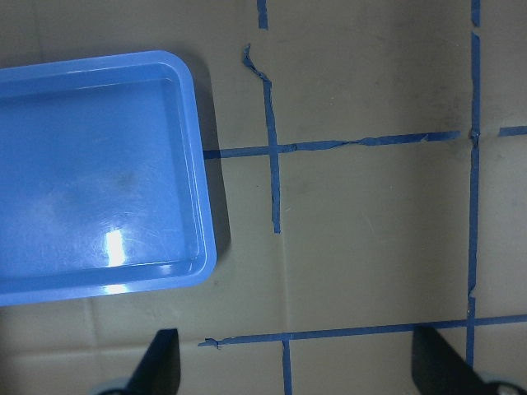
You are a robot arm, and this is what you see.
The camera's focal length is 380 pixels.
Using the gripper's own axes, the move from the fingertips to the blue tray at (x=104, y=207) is 0.207 meters left, 0.011 meters up and 0.307 meters forward.
